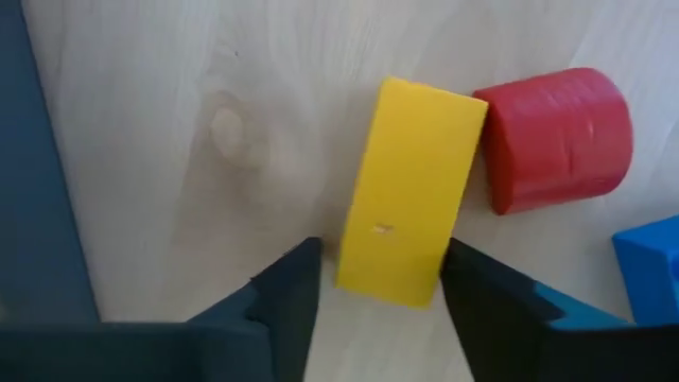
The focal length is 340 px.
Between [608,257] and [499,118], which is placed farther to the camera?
[608,257]

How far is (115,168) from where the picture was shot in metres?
0.116

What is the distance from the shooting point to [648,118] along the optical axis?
113 millimetres

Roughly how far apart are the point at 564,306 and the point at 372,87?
8.0cm

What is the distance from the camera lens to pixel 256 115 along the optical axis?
0.372 feet

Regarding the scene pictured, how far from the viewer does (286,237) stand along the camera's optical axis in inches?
4.66

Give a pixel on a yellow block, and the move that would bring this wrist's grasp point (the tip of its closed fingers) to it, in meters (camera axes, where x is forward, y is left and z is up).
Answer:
(408, 190), offset (-0.016, -0.008, 0.020)

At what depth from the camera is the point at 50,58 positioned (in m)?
0.112

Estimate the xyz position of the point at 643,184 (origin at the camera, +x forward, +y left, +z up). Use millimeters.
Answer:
(115, -102, 3)

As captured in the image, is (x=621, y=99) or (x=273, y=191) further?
(x=273, y=191)

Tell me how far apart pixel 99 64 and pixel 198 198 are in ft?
0.180

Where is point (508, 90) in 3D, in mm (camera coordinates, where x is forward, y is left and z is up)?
(96, -47, 29)

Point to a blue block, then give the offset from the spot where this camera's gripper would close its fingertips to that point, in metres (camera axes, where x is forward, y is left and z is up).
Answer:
[648, 260], offset (-0.006, -0.084, -0.001)

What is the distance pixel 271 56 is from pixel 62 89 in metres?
0.071

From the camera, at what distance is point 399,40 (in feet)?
0.360

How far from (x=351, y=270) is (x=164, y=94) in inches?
3.29

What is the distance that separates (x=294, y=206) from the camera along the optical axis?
0.117 m

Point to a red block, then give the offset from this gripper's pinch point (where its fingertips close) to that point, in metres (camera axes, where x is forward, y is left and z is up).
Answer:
[553, 138], offset (-0.019, -0.046, 0.034)

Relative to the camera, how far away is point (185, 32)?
4.35 inches
